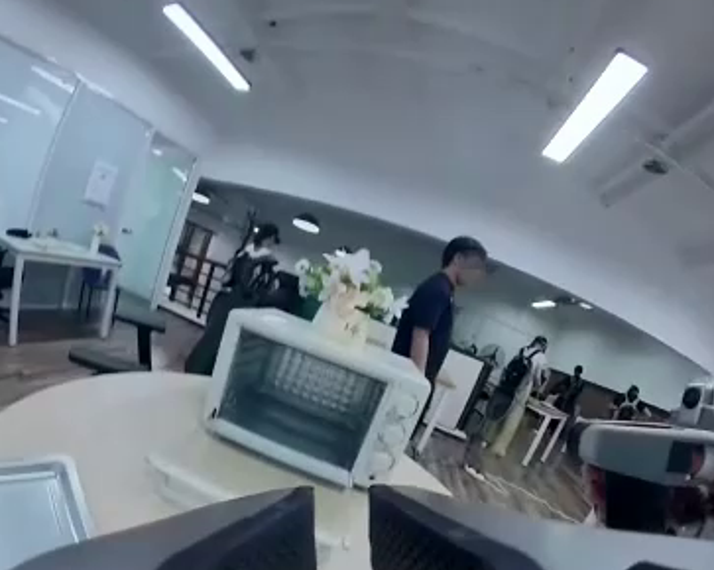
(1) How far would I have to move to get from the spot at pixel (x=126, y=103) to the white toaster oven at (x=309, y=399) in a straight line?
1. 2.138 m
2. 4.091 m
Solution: 2. 4.091 m
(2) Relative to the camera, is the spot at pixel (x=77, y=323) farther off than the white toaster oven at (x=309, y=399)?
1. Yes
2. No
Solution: 1. Yes
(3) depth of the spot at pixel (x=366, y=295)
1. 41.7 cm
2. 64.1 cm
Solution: 2. 64.1 cm
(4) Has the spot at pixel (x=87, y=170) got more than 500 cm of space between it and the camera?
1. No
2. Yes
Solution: 1. No
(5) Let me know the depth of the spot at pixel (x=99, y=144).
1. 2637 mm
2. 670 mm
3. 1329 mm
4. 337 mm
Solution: 1. 2637 mm
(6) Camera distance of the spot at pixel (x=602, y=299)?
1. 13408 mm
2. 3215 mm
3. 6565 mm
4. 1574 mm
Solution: 2. 3215 mm
